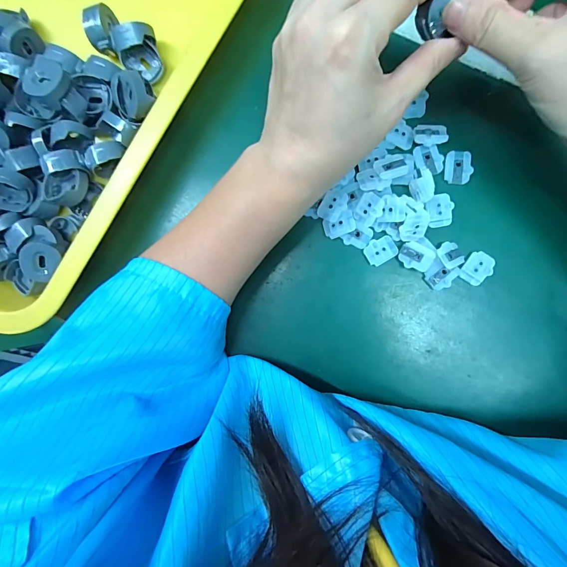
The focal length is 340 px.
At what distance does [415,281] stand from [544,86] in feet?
0.407

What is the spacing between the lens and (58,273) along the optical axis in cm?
22.9

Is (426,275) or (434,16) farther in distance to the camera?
(426,275)

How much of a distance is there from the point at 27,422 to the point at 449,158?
291 mm

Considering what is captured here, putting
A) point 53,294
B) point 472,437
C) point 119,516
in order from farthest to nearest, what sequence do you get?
point 53,294 > point 472,437 > point 119,516

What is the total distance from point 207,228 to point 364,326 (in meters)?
0.129

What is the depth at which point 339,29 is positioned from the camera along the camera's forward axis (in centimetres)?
14.7

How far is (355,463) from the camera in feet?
0.535

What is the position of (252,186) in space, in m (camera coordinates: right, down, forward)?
(-0.017, -0.055, 0.194)

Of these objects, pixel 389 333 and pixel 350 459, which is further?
pixel 389 333

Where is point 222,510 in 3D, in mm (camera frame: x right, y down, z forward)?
(-28, 103, 156)

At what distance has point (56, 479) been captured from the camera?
145 millimetres

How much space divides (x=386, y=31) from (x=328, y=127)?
0.045 meters

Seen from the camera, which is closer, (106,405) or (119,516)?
(119,516)

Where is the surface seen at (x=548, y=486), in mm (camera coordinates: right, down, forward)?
(136, 104, 177)

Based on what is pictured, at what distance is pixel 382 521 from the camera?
15.6 cm

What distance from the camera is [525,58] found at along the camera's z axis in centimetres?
15.6

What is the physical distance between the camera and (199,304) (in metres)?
0.200

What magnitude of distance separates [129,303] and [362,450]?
14.4 cm

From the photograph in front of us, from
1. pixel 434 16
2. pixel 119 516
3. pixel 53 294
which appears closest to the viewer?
pixel 119 516

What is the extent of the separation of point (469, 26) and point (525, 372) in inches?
8.27

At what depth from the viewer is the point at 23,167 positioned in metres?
0.233

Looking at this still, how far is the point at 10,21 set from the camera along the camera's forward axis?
0.233 m
